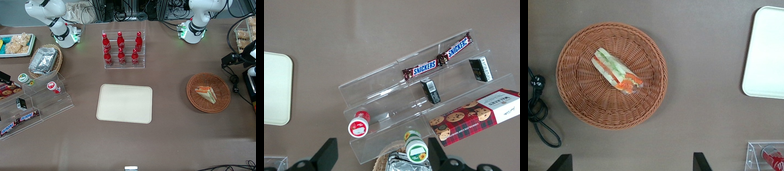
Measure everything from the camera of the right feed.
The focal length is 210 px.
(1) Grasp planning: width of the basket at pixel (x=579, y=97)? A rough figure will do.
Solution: About 29 cm, judging by the image.
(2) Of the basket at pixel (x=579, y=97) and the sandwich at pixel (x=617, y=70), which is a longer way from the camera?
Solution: The basket sits farther back.
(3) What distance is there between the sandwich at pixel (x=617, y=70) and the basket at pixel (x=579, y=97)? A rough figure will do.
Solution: About 17 cm, straight-line.
